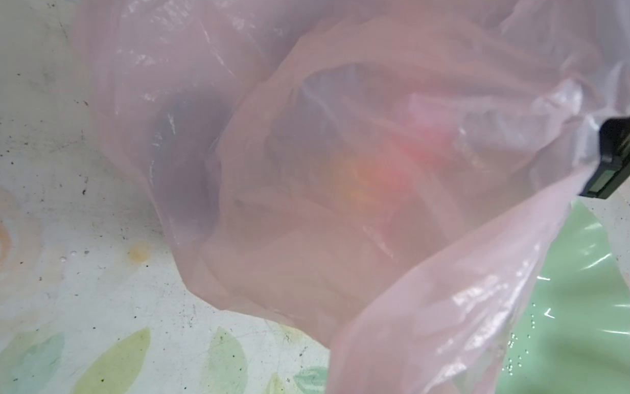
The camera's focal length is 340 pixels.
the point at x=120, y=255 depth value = 24.0cm.
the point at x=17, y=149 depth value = 23.7cm.
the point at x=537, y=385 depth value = 29.5cm.
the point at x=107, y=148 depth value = 24.6cm.
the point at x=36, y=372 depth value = 21.8cm.
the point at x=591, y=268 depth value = 29.8cm.
